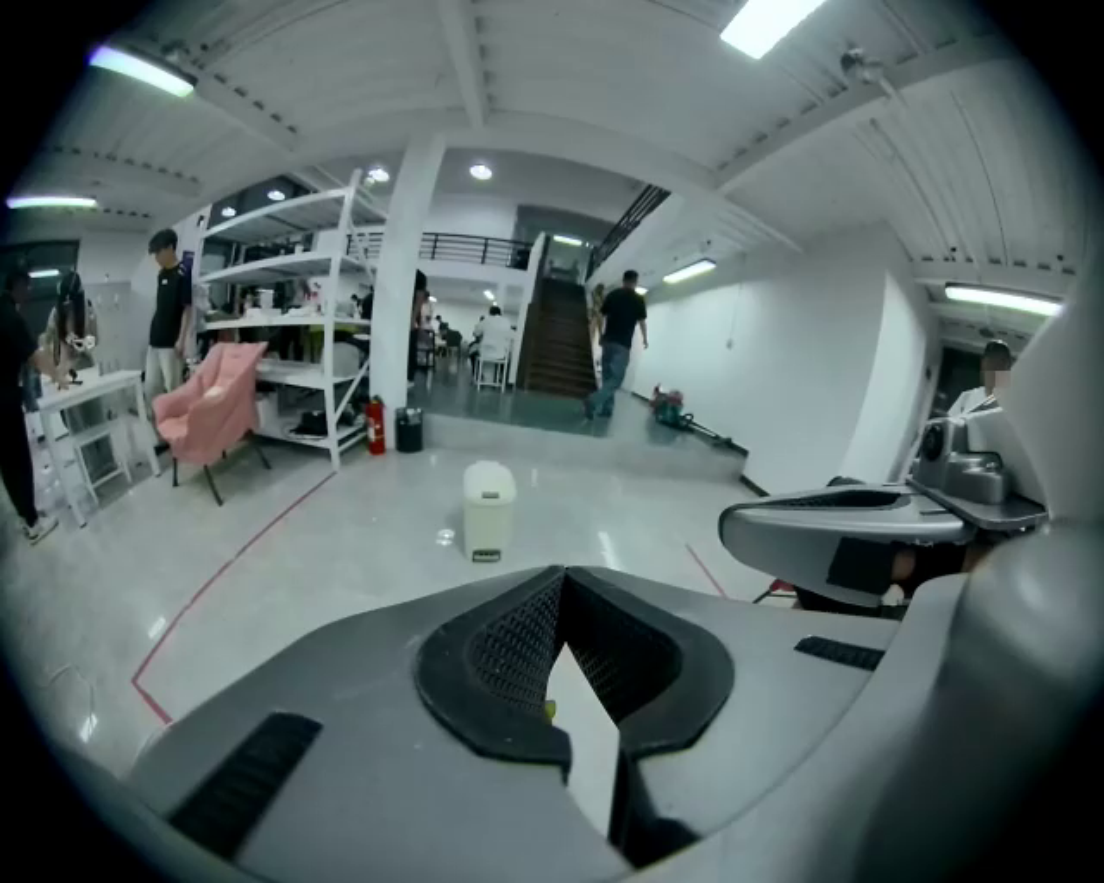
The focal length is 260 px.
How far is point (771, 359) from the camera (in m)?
2.35
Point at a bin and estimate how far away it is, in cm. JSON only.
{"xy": [490, 509], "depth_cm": 99.3}
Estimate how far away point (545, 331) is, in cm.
484.8
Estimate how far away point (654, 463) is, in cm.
243.6
